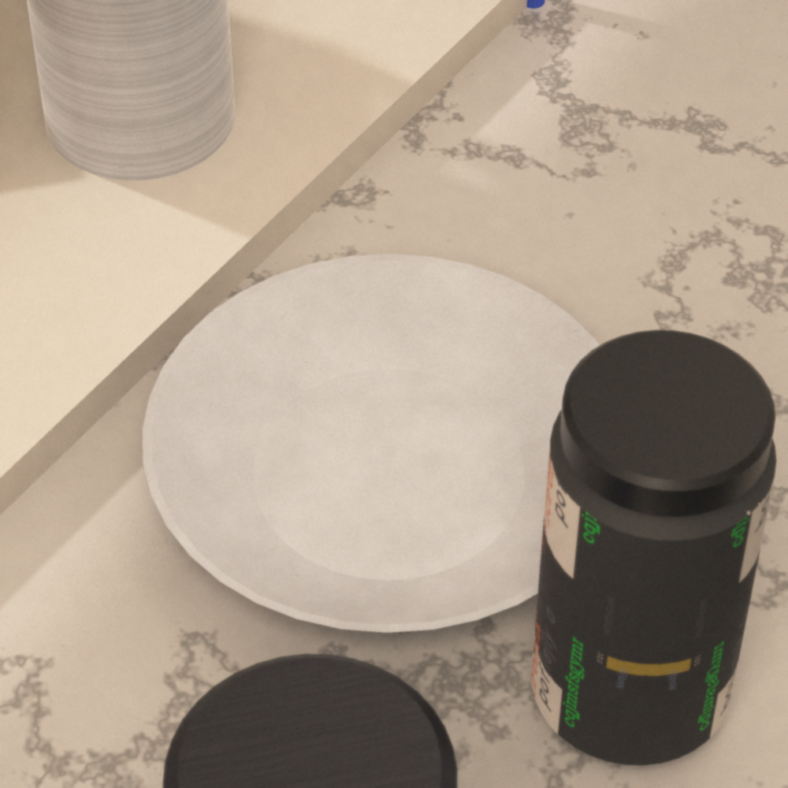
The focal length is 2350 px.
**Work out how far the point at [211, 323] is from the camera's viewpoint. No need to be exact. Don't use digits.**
Eight hundred three millimetres.

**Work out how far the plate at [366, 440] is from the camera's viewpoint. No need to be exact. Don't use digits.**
Seven hundred ninety-six millimetres.

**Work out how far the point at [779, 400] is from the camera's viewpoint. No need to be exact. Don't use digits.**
Eight hundred thirteen millimetres.

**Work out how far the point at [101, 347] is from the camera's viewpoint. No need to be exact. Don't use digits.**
Eight hundred seven millimetres.

